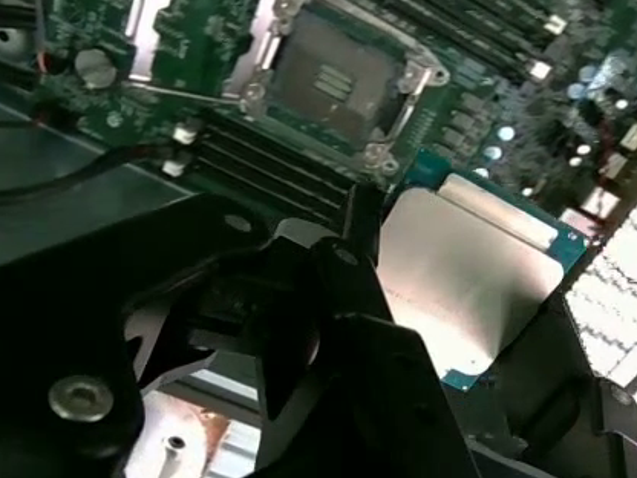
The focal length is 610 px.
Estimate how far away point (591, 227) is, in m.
0.323
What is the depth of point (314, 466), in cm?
7.6
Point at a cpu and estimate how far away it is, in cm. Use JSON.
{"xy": [466, 273], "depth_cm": 14.3}
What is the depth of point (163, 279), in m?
0.089
